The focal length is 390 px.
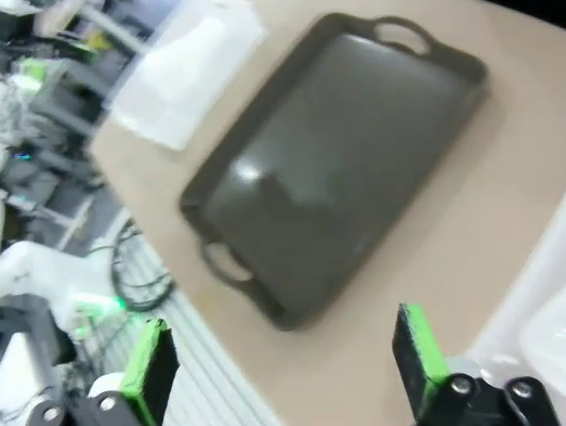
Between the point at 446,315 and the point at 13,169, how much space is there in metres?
3.125

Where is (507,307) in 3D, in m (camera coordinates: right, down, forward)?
(0.211, 0.086, 0.320)

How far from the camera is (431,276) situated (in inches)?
14.69

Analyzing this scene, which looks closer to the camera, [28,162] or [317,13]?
[317,13]

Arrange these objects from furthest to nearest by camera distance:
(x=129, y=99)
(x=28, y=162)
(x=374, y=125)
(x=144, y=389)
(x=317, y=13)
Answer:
(x=28, y=162) > (x=129, y=99) > (x=317, y=13) > (x=374, y=125) > (x=144, y=389)

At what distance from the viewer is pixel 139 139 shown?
0.752m

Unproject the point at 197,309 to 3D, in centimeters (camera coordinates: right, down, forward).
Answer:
(-11.7, 13.2, 52.0)

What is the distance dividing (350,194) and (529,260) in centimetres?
21.5

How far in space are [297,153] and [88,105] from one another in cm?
246.0

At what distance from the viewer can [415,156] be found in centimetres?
42.4

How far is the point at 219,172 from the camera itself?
57.6cm

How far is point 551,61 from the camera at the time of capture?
0.370 m

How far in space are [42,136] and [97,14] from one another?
0.908m

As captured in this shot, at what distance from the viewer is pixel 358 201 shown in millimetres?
445

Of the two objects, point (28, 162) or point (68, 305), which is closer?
point (68, 305)

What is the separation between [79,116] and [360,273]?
8.224 feet

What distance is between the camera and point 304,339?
42.3 centimetres

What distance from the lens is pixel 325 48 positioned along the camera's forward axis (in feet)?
1.829

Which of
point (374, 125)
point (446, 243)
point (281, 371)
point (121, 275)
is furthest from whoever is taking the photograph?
point (121, 275)

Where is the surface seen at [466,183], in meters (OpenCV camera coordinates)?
(0.195, -0.032, 0.386)

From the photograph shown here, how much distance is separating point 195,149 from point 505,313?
51.7 cm

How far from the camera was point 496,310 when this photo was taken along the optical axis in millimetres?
327

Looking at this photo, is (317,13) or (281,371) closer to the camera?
(281,371)
